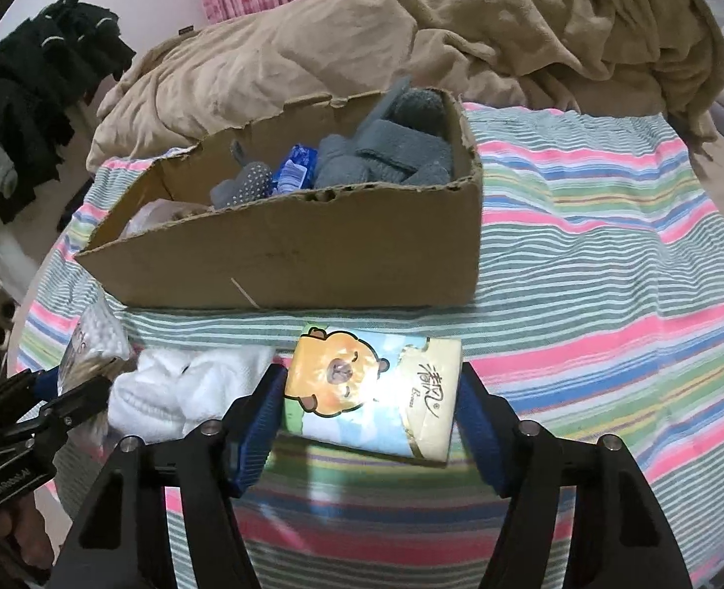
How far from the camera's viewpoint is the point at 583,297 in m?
0.125

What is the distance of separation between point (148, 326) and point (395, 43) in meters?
0.331

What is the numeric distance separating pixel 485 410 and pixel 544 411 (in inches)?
1.75

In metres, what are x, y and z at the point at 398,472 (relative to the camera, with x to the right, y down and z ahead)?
(0.014, 0.070, 0.104)

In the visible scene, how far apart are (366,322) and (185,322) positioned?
114 millimetres

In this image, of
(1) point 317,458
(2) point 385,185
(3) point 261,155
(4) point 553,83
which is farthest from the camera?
(4) point 553,83

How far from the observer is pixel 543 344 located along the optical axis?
120mm

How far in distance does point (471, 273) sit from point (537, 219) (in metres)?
0.094

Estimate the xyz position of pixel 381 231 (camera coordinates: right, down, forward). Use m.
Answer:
(0.006, -0.021, 0.102)

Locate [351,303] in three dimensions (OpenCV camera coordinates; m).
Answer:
(-0.005, 0.004, 0.141)

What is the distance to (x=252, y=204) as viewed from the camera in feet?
0.315

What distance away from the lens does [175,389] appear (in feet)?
0.350

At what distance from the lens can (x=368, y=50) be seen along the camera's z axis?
0.238 meters

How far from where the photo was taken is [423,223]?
0.097 meters

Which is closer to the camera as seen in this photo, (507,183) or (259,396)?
(259,396)

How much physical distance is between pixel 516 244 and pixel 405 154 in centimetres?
8.0

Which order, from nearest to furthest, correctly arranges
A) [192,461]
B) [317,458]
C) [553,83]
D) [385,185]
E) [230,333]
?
1. [192,461]
2. [385,185]
3. [317,458]
4. [230,333]
5. [553,83]

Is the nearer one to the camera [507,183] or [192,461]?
[192,461]

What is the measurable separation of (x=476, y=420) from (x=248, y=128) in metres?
0.225

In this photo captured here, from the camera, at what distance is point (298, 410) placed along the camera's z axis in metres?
0.102

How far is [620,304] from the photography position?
0.378 feet

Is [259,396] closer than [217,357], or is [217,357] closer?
[259,396]

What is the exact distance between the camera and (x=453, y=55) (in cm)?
22.3
